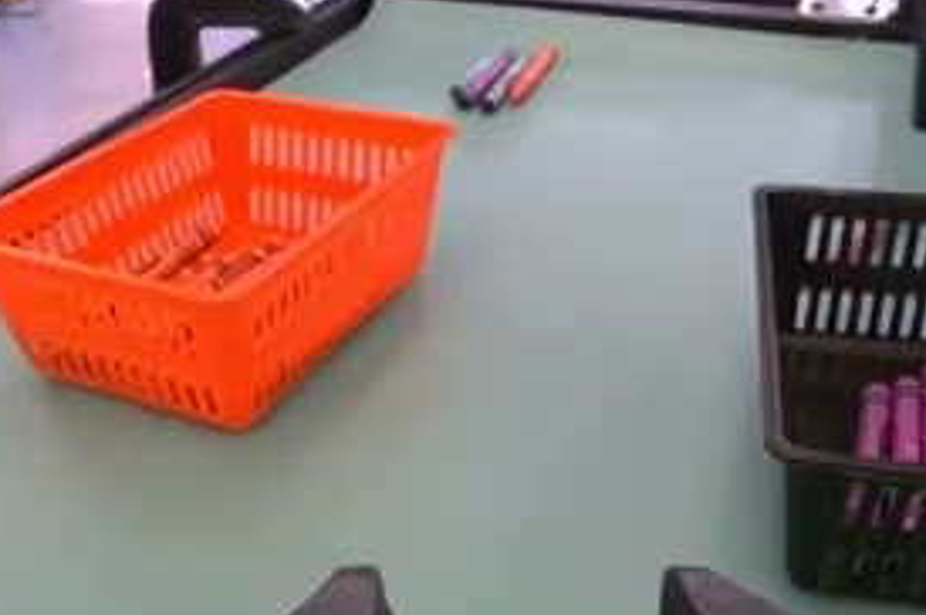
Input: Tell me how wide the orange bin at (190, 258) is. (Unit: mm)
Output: 172 mm
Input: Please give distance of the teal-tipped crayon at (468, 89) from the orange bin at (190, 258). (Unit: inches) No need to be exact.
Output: 9 in
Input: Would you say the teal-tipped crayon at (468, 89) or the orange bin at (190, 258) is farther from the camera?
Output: The teal-tipped crayon
